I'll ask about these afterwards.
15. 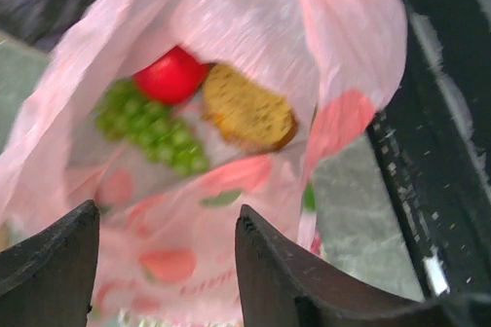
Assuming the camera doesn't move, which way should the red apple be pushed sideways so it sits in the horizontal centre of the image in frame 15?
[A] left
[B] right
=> [B] right
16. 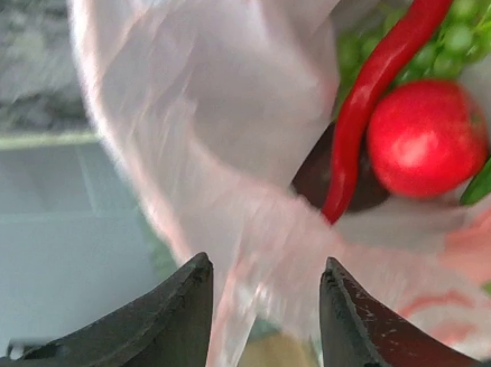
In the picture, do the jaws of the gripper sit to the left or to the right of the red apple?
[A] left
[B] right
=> [A] left
